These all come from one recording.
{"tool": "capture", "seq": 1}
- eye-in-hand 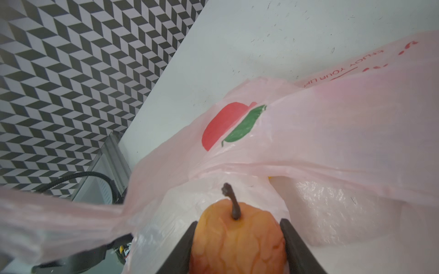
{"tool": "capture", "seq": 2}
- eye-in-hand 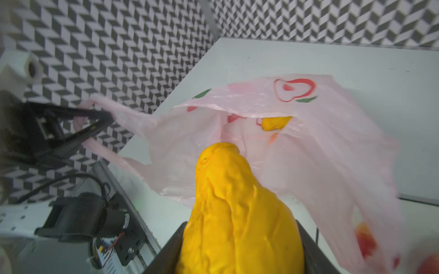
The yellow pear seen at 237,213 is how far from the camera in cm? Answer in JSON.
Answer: {"answer_cm": 7}
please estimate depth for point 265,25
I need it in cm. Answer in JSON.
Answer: {"answer_cm": 56}
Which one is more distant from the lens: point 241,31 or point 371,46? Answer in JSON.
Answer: {"answer": "point 241,31"}
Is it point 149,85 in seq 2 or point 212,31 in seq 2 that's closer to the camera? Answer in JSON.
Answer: {"answer": "point 149,85 in seq 2"}
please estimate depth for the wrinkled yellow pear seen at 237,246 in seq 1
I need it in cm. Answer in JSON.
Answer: {"answer_cm": 7}
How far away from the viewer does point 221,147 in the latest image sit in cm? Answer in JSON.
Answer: {"answer_cm": 9}
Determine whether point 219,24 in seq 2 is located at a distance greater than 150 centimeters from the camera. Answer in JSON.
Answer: {"answer": false}
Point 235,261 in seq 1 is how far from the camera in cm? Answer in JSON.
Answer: {"answer_cm": 7}
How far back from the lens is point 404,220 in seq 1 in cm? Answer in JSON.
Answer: {"answer_cm": 18}
